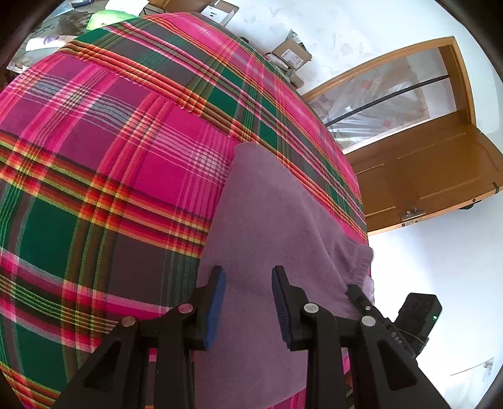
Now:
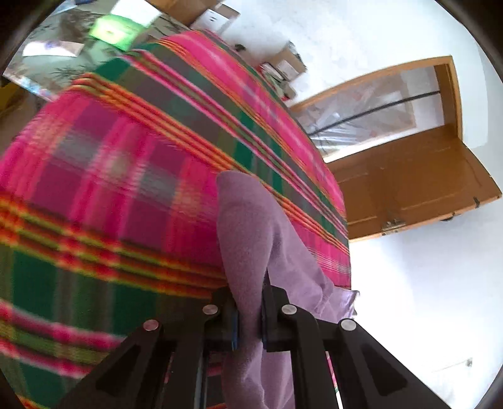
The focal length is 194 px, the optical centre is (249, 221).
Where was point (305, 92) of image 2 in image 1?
[312, 81]
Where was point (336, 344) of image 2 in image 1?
on the gripper
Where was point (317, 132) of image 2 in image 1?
[329, 124]
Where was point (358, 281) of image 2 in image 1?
[378, 277]
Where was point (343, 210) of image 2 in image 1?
[358, 193]
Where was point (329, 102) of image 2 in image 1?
[339, 92]
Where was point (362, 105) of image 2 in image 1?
[372, 94]
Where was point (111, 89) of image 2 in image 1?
[87, 49]
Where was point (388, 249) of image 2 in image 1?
[407, 239]
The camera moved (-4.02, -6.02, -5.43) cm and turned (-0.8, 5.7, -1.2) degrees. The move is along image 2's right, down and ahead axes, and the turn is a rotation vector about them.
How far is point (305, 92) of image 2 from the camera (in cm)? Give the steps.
In image 1: (312, 81)
Lens distortion: too large to triangulate
Depth by eye ≈ 112.2 cm
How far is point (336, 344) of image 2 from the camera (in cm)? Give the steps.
In image 1: it moves with the camera, so can't triangulate
Depth by eye ≈ 6.5 cm
